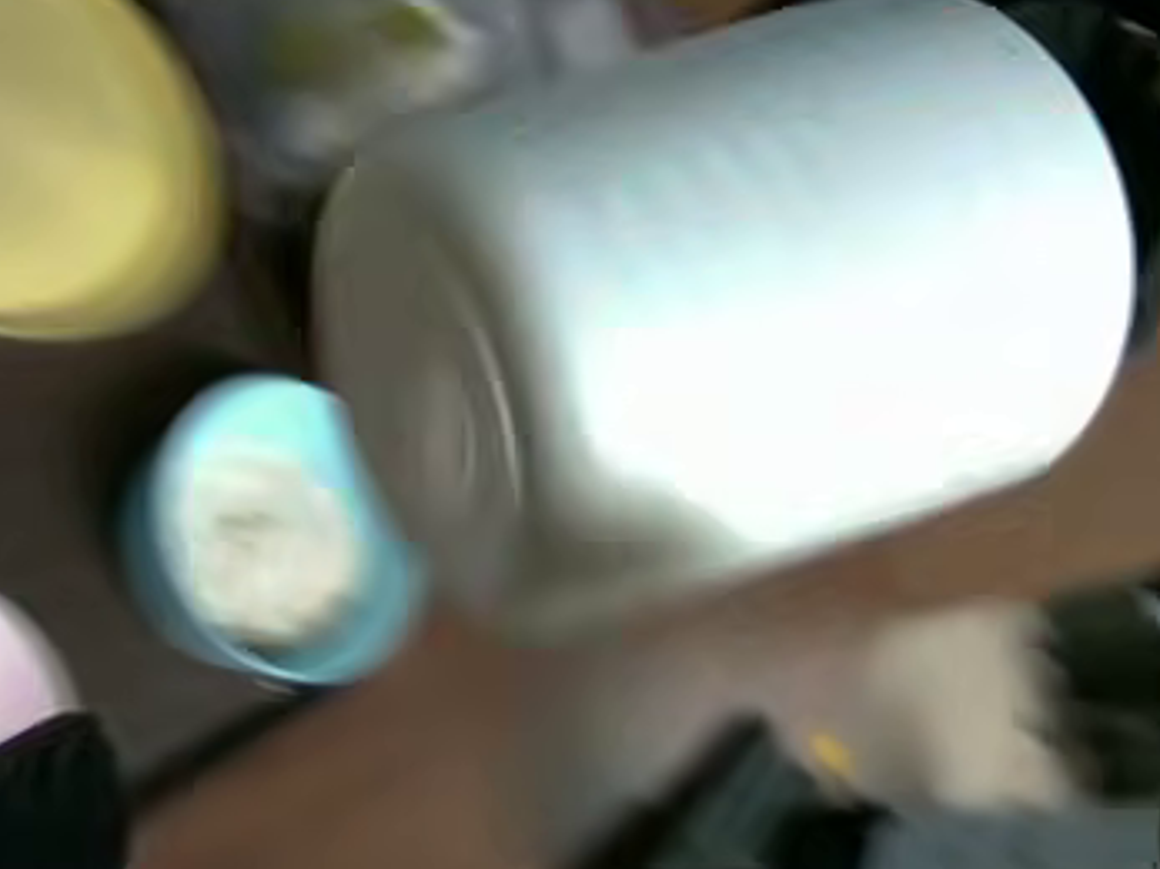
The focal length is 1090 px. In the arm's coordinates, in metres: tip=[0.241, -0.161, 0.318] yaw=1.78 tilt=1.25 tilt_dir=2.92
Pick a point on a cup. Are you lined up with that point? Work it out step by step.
Cup: at (720, 295)
Spot straight below the gripper: left of the image
Error right in the image: about 0.005 m
Error up in the image: about 0.054 m
Image right, in the arm's axes = (cos(yaw), sin(yaw)) = (cos(1.78), sin(1.78)) = (-0.208, 0.978)
Image up, in the arm's axes = (-sin(yaw), cos(yaw)) = (-0.978, -0.208)
Move = error right * image right + error up * image up = 0.005 * (-0.208, 0.978) + 0.054 * (-0.978, -0.208) = (-0.054, -0.006) m
Goal = tip + move = (0.241, -0.161) + (-0.054, -0.006) = (0.187, -0.167) m
Length of the move = sqrt((-0.054)^2 + (-0.006)^2) = 0.054 m
Lined up (within 0.02 m)? 0.054 >= 0.02, so no
